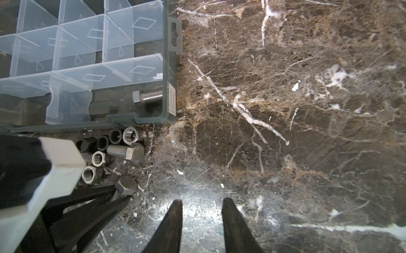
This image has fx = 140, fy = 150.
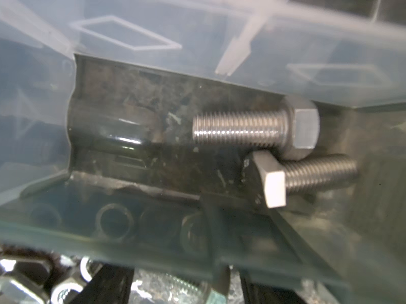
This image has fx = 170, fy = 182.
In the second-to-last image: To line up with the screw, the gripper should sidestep left.
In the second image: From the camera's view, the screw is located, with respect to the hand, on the right.
